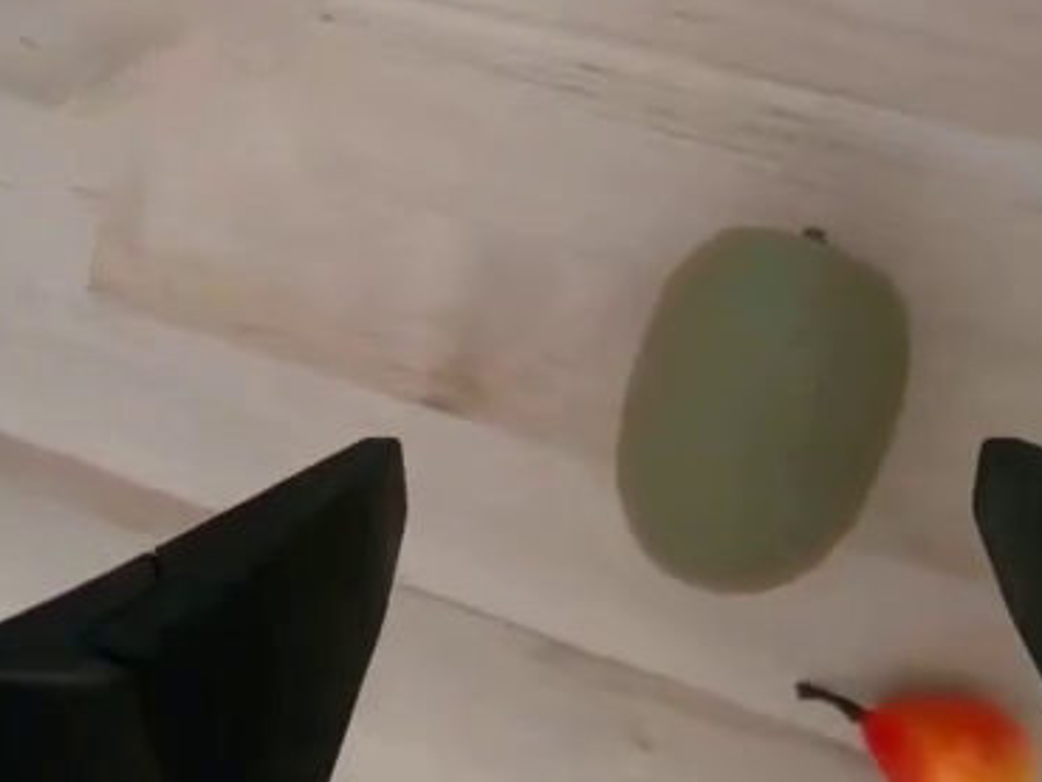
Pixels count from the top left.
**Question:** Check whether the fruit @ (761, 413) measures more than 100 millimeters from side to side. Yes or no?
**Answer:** no

